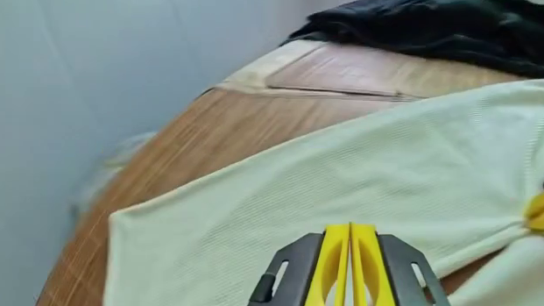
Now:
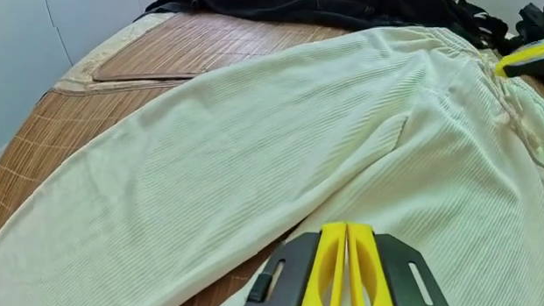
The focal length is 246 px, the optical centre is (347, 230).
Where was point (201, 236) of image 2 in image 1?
[462, 209]
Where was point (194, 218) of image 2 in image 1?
[450, 196]
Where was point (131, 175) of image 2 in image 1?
[368, 159]
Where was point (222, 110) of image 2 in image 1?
[436, 121]
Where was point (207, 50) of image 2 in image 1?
[381, 75]
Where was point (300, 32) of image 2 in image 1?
[454, 69]
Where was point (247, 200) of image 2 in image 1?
[489, 187]
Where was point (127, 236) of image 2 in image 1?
[381, 205]
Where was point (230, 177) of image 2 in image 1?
[469, 170]
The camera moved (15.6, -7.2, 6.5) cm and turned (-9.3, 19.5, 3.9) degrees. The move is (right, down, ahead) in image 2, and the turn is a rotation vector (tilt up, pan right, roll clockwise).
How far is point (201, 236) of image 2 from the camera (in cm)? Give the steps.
Same point in image 1: (462, 209)
Lens distortion: too large to triangulate
Depth ≈ 19.2 cm
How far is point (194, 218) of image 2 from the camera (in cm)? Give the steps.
Same point in image 1: (450, 196)
Lens distortion: too large to triangulate
Depth ≈ 19.8 cm
